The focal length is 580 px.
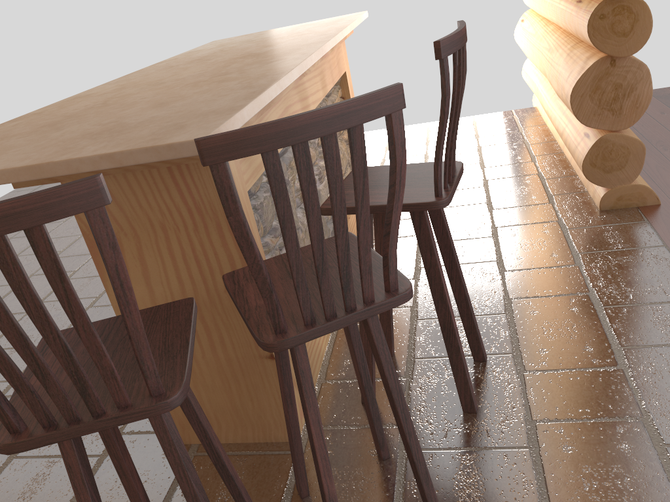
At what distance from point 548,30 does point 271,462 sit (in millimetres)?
3741

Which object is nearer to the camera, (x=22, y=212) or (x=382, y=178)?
(x=22, y=212)

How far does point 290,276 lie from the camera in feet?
4.94

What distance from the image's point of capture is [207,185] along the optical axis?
1749 millimetres

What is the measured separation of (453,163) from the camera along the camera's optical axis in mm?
1904

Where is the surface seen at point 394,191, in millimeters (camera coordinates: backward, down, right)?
(-1190, -123, 121)

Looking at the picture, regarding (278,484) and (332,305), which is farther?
(278,484)

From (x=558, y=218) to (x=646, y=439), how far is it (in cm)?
177

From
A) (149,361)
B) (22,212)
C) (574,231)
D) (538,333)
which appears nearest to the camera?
(22,212)

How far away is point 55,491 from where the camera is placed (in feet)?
7.17

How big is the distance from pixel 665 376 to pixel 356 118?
1.71m

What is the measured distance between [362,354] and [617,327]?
1.29 m

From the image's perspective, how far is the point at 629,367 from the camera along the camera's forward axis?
219cm

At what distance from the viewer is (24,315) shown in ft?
12.0

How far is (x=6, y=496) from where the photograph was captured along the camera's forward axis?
2213 millimetres

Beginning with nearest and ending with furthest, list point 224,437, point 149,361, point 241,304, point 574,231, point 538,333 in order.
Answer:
1. point 149,361
2. point 241,304
3. point 224,437
4. point 538,333
5. point 574,231

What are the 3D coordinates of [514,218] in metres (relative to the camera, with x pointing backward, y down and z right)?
(-3.53, -0.20, 1.09)

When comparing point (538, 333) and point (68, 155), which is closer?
point (68, 155)

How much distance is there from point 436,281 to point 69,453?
1214 mm

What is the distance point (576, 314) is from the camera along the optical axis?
8.36ft

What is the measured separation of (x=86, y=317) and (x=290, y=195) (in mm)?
1568

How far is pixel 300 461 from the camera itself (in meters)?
1.84

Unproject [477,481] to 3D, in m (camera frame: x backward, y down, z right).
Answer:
(-1.86, 0.74, 0.46)
